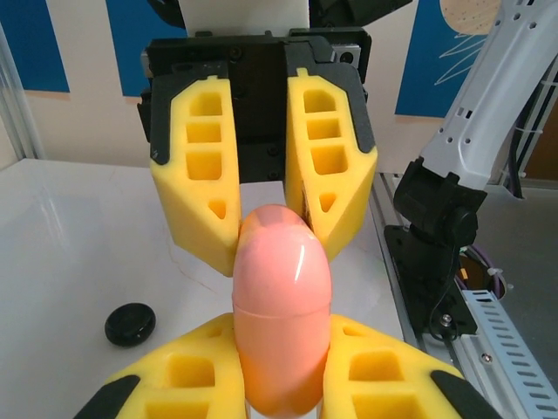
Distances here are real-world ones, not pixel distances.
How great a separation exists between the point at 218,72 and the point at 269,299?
88 mm

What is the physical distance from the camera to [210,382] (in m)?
0.069

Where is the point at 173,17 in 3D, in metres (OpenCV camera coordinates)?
(-0.058, -0.106, 0.187)

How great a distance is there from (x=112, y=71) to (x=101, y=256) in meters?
0.398

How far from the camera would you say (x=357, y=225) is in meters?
0.110

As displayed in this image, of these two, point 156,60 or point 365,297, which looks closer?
point 156,60

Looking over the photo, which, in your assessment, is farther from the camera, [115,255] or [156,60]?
[115,255]

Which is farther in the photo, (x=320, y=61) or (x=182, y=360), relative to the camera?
(x=320, y=61)

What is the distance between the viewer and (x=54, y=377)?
315 mm

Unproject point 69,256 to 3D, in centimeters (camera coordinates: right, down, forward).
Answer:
(-28.3, 6.3, 45.8)

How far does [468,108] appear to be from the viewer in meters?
0.338

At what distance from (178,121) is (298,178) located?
4.2 cm

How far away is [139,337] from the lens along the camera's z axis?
13.51 inches

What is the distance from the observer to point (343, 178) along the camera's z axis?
0.331 ft

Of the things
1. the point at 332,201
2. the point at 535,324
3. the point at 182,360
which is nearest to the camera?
the point at 182,360

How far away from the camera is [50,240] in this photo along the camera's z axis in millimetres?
485

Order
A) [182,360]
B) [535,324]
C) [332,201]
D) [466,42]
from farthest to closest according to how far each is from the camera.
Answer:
[466,42] > [535,324] > [332,201] > [182,360]

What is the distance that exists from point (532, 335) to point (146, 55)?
0.469m

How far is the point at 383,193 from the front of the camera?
64.7 cm

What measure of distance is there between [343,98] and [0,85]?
0.820 metres

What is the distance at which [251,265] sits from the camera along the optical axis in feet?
0.221

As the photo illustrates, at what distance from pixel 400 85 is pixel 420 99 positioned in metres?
0.049

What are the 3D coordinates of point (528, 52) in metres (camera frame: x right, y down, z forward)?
(0.220, -0.138, 0.300)
